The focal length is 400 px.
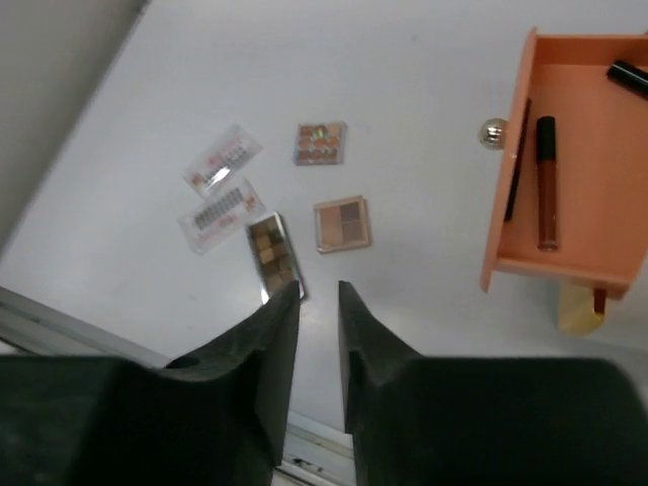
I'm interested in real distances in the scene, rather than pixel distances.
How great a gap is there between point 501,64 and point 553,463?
62.1 cm

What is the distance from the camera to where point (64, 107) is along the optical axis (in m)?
0.769

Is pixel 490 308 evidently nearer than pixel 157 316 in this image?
Yes

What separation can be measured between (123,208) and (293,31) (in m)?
0.408

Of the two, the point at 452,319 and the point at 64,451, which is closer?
the point at 64,451

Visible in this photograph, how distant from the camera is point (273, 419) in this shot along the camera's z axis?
9.5 centimetres

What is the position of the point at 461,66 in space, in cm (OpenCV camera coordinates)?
(18.3, -24.8, 56.3)

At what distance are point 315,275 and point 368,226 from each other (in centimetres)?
9.3

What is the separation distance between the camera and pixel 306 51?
2.134ft

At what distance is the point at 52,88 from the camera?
2.441 feet

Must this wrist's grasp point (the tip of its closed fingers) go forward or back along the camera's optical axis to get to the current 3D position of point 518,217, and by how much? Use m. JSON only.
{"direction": "forward", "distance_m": 0.135}

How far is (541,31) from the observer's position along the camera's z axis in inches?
21.68

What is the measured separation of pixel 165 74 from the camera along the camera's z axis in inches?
28.38

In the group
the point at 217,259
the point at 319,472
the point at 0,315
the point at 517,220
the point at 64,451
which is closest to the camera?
the point at 64,451

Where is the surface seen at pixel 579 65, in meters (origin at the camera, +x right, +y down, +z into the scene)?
(0.198, -0.140, 0.315)

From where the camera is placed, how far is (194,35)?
29.14 inches

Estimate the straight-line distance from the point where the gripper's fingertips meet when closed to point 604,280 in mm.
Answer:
193

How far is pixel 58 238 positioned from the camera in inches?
25.44

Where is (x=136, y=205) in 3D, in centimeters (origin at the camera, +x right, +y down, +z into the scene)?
(-31.2, -5.6, 62.6)

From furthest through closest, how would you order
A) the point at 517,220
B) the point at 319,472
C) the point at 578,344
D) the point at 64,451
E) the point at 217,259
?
1. the point at 217,259
2. the point at 319,472
3. the point at 578,344
4. the point at 517,220
5. the point at 64,451

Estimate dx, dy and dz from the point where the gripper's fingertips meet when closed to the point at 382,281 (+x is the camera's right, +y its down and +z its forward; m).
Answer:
(0.065, 0.032, 0.334)

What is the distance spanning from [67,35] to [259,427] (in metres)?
0.937

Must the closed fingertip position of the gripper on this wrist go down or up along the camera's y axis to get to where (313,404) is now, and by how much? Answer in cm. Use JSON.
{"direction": "down", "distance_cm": 17.0}

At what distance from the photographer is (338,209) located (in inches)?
20.87

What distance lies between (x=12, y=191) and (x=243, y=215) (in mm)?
485

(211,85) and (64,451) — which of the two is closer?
(64,451)

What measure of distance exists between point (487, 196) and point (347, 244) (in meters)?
0.182
